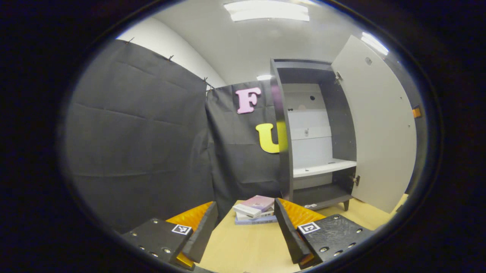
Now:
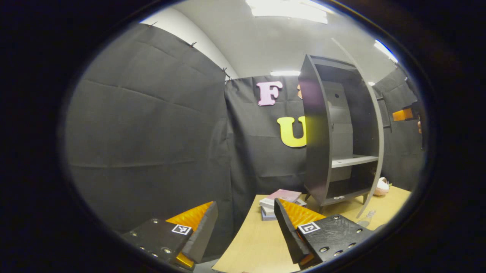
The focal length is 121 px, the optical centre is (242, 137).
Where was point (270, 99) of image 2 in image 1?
[249, 107]
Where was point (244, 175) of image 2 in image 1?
[226, 182]
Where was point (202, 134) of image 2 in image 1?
[182, 145]
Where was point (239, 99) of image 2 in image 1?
[219, 108]
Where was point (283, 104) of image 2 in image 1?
[261, 111]
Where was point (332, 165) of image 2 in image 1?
[294, 175]
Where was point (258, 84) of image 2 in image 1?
[237, 92]
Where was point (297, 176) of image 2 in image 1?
[278, 181]
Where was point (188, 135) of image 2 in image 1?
[168, 147]
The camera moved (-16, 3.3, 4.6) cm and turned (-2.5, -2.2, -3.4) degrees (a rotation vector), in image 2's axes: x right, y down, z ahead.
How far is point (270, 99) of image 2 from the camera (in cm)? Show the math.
In image 1: (249, 107)
Lens distortion: too large to triangulate
Depth ≈ 126.2 cm
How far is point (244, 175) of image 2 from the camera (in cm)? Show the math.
In image 1: (226, 182)
Lens distortion: too large to triangulate
Depth ≈ 110.6 cm
